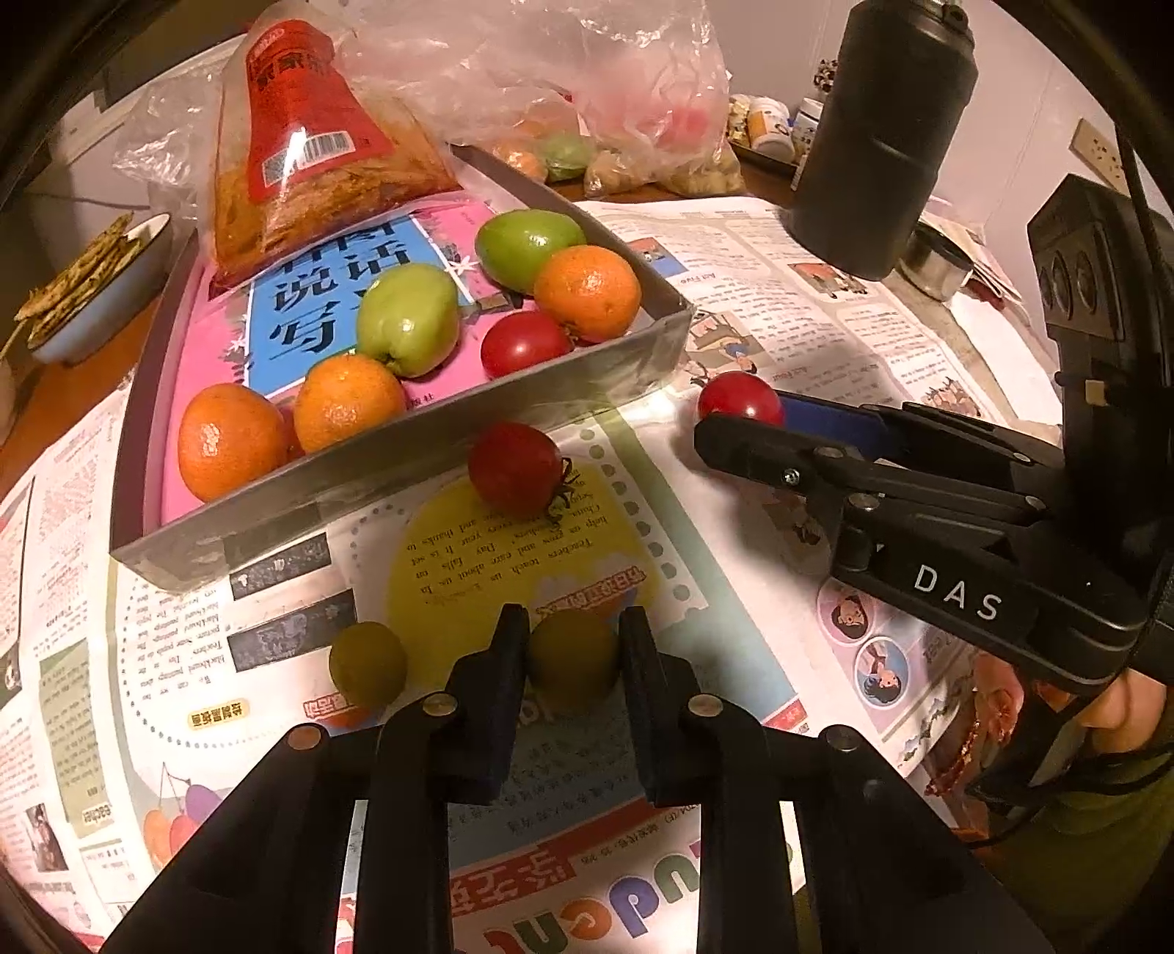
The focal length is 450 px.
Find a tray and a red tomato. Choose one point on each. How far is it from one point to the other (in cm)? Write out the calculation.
Tray: at (425, 428), depth ≈ 12.6 cm
Red tomato: at (523, 339), depth ≈ 14.4 cm
Offset across the image ≈ 4.2 cm
Depth offset = 14.4 − 12.6 = 1.8 cm
Distance = √(offset across the image² + depth offset²) = √(4.2² + 1.8²) = 4.6 cm
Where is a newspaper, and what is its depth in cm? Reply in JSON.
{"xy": [580, 846], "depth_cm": 9.8}
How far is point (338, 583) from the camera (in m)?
0.132
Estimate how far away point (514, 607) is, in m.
0.116
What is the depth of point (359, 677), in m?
0.104
